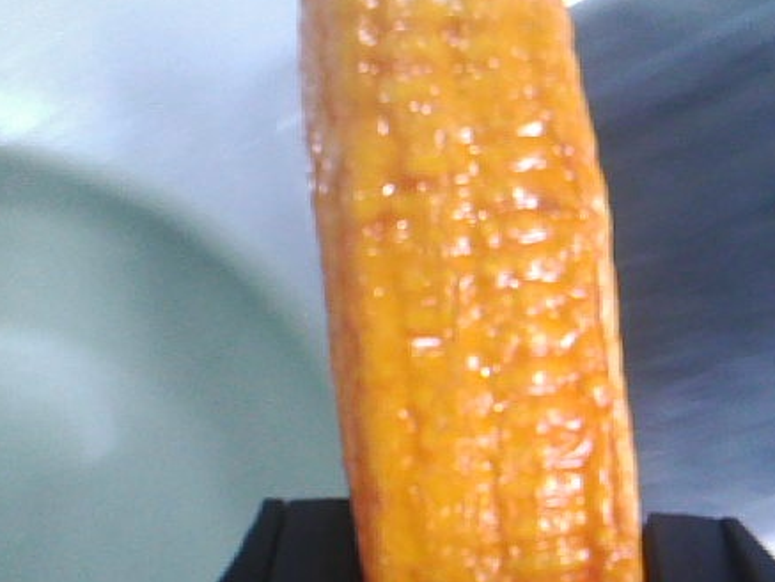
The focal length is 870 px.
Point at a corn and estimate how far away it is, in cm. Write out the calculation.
Pixel: (461, 213)
Opposite edges: (340, 419), (624, 389)
Span in the image = sqrt((624 - 340)**2 + (419 - 389)**2) = 286 px
Actual span ~ 3.2 cm
Depth = focal length * actual span / span in the image = 870 * 3.2 / 286 = 9.7 cm
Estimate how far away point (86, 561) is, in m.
0.186
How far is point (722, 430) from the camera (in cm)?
19.3
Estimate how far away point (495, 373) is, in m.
0.090
